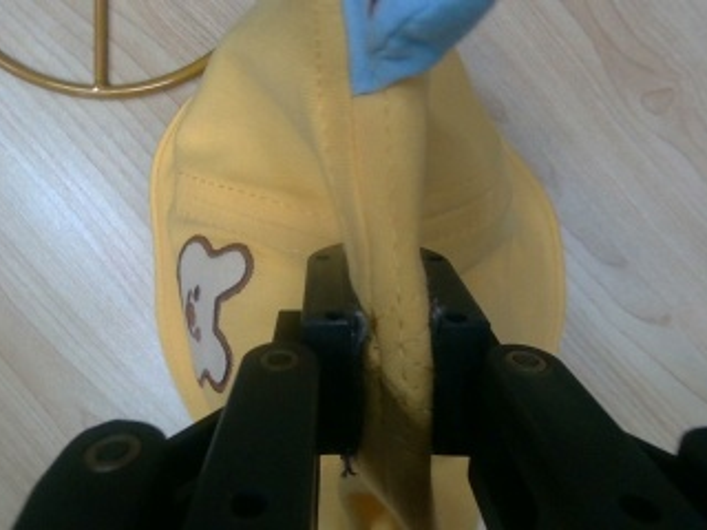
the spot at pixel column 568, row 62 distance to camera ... 8.4 in.
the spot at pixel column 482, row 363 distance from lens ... 3.0 in.
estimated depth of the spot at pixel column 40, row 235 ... 7.8 in.
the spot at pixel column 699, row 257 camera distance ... 8.8 in.
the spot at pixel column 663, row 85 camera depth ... 8.6 in.
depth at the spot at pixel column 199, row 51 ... 7.9 in.
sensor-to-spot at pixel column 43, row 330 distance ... 7.8 in.
